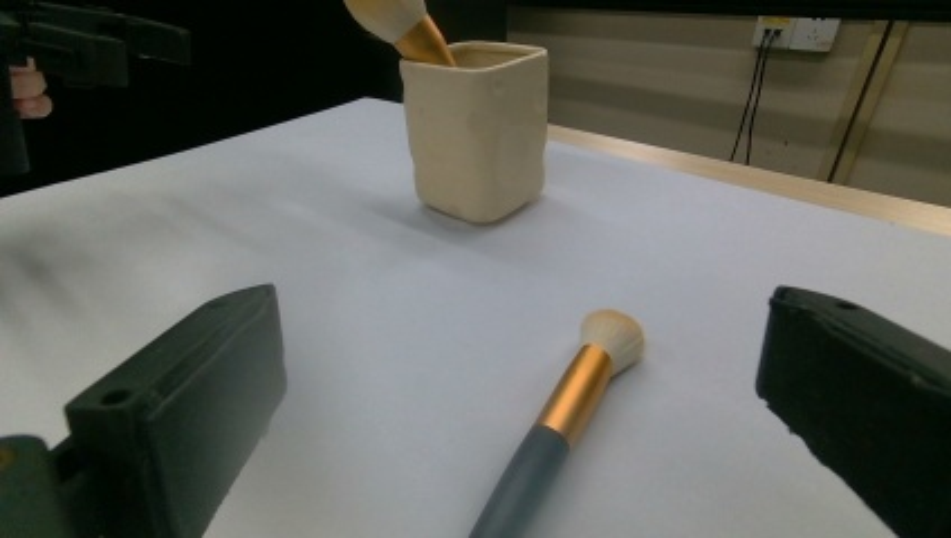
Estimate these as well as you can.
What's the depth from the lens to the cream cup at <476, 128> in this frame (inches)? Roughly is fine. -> I'd estimate 12 in.
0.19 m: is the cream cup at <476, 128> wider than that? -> No.
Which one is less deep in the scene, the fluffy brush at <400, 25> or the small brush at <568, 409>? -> the small brush
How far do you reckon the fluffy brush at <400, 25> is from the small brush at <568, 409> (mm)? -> Roughly 252 mm in a straight line.
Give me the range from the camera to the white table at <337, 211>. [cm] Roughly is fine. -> Looks like 38 cm.
